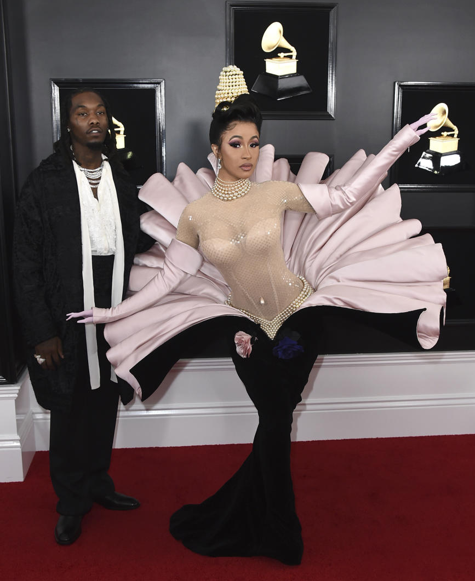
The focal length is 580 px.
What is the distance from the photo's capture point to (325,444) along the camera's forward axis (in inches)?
128

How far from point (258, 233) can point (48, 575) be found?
1.53 meters

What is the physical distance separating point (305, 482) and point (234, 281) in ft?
4.04

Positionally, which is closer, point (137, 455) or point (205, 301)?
point (205, 301)

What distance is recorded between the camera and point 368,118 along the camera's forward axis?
304 cm

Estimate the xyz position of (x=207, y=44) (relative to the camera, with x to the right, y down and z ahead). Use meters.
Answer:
(-0.15, -1.23, 2.87)

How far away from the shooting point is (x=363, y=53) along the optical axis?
2.97 metres

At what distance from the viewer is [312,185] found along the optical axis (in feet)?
7.13

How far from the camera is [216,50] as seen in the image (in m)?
2.88

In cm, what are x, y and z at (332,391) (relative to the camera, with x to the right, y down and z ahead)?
(53, 57, 327)

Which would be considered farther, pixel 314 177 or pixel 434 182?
pixel 434 182

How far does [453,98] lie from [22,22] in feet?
7.27

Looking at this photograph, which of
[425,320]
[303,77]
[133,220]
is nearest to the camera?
[425,320]

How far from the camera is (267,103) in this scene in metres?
2.97

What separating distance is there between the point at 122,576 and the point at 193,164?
6.29 ft

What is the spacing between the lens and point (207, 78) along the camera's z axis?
2.90 metres

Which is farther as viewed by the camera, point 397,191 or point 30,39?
point 30,39

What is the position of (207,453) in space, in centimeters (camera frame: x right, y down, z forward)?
(-16, 88, 315)

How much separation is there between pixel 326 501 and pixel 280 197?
1459 millimetres

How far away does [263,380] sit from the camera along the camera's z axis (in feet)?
7.00

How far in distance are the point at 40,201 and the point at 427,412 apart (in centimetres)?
238

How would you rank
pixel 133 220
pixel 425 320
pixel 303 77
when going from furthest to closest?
pixel 303 77 → pixel 133 220 → pixel 425 320

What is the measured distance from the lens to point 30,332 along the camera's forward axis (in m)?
2.33
